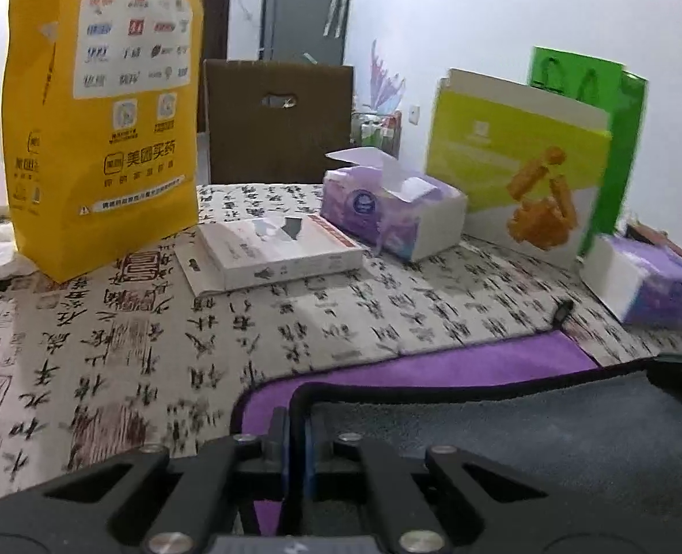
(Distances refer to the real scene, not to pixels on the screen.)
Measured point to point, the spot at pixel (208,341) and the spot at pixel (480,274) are 11 inches apart.
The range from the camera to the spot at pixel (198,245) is 16 inches.
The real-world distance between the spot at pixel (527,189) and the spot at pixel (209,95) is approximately 34 inches.
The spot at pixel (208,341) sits 11 inches from the camera.
